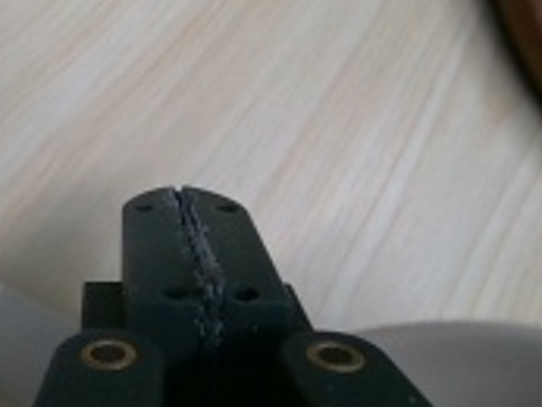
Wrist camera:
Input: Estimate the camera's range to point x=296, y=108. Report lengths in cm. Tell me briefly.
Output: The range from the camera to point x=296, y=108 is 14.9 cm.
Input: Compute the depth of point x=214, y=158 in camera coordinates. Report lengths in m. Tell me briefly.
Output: Point x=214, y=158 has a depth from the camera of 0.136 m.
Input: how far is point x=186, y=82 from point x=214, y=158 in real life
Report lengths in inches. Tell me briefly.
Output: The vector from point x=214, y=158 to point x=186, y=82 has a length of 0.6 in.
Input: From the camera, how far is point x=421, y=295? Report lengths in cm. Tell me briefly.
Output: The camera is separated from point x=421, y=295 by 15.2 cm.
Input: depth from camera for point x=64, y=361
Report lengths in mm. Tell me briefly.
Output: Point x=64, y=361 lies at roughly 67 mm from the camera.
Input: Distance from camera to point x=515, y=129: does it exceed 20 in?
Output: no
